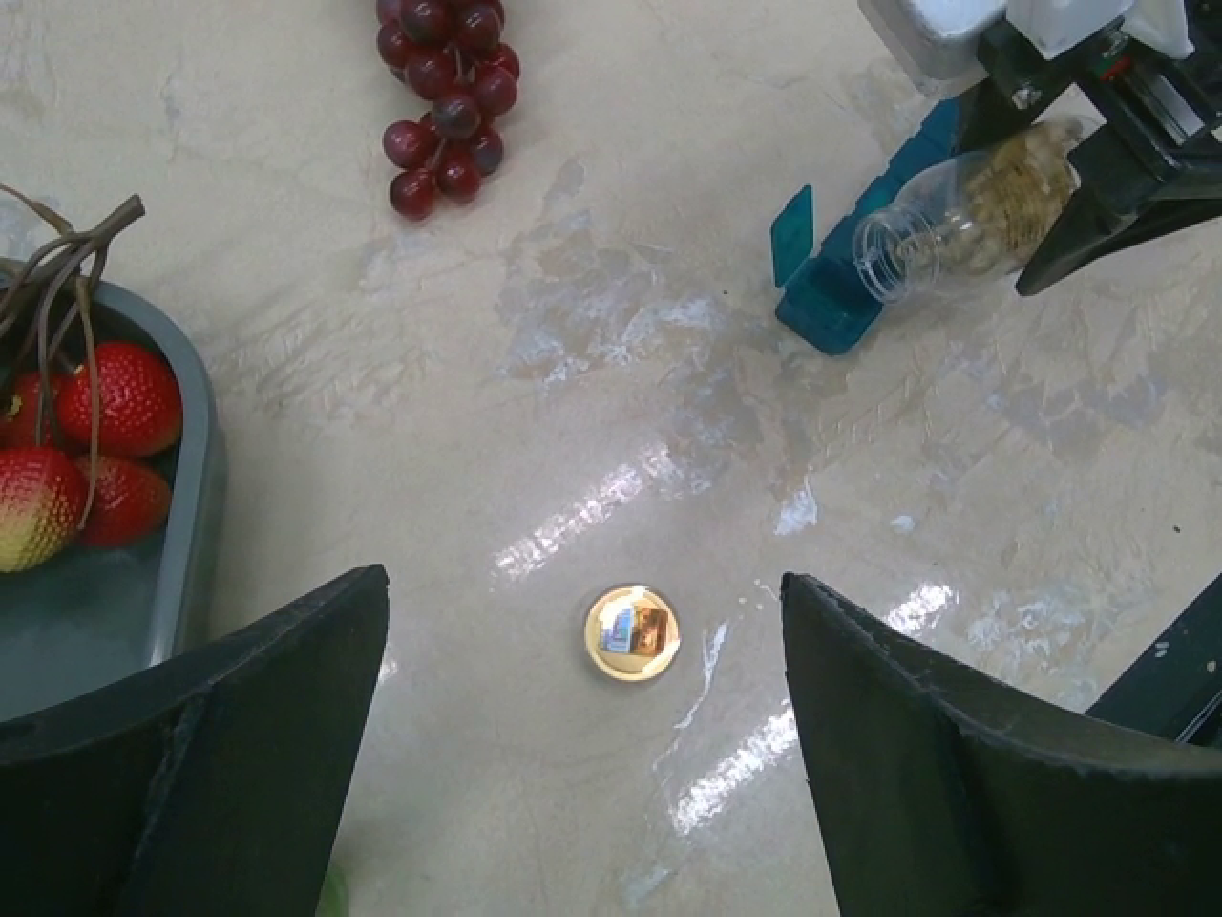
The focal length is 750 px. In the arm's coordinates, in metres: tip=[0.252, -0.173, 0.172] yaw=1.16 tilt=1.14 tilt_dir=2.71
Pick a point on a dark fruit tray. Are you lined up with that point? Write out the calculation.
Dark fruit tray: pixel (96, 616)
Where the gripper would land if lowered straight down: (578, 641)
Gap right in the picture ≈ -0.186 m
Gap up in the picture ≈ 0.007 m
Picture right, in the arm's axes = (cos(yaw), sin(yaw)) = (cos(1.16), sin(1.16)) = (0.399, 0.917)
Picture up, in the arm's axes = (-sin(yaw), cos(yaw)) = (-0.917, 0.399)
Move = gap right * picture right + gap up * picture up = -0.186 * (0.399, 0.917) + 0.007 * (-0.917, 0.399) = (-0.081, -0.168) m
New position = tip + move = (0.252, -0.173) + (-0.081, -0.168) = (0.171, -0.341) m
Length of the move = sqrt((-0.081)^2 + (-0.168)^2) = 0.187 m
Lined up (within 0.02 m)? 0.187 >= 0.02, so no
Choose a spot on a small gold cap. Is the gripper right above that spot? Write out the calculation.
Small gold cap: pixel (631, 625)
Where the gripper would land if lowered straight down: (578, 641)
Gap right in the picture ≈ 0.020 m
Gap up in the picture ≈ 0.006 m
Picture right, in the arm's axes = (cos(yaw), sin(yaw)) = (cos(1.16), sin(1.16)) = (0.399, 0.917)
Picture up, in the arm's axes = (-sin(yaw), cos(yaw)) = (-0.917, 0.399)
Move = gap right * picture right + gap up * picture up = 0.020 * (0.399, 0.917) + 0.006 * (-0.917, 0.399) = (0.002, 0.021) m
New position = tip + move = (0.252, -0.173) + (0.002, 0.021) = (0.254, -0.152) m
Length of the move = sqrt(0.002^2 + 0.021^2) = 0.021 m
Lined up (within 0.02 m)? 0.021 >= 0.02, so no
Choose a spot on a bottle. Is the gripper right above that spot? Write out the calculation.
Bottle: pixel (969, 220)
Where the gripper would land if lowered straight down: (578, 641)
Gap right in the picture ≈ 0.138 m
Gap up in the picture ≈ 0.143 m
Picture right, in the arm's axes = (cos(yaw), sin(yaw)) = (cos(1.16), sin(1.16)) = (0.399, 0.917)
Picture up, in the arm's axes = (-sin(yaw), cos(yaw)) = (-0.917, 0.399)
Move = gap right * picture right + gap up * picture up = 0.138 * (0.399, 0.917) + 0.143 * (-0.917, 0.399) = (-0.076, 0.184) m
New position = tip + move = (0.252, -0.173) + (-0.076, 0.184) = (0.176, 0.011) m
Length of the move = sqrt((-0.076)^2 + 0.184^2) = 0.199 m
Lined up (within 0.02 m)? 0.199 >= 0.02, so no
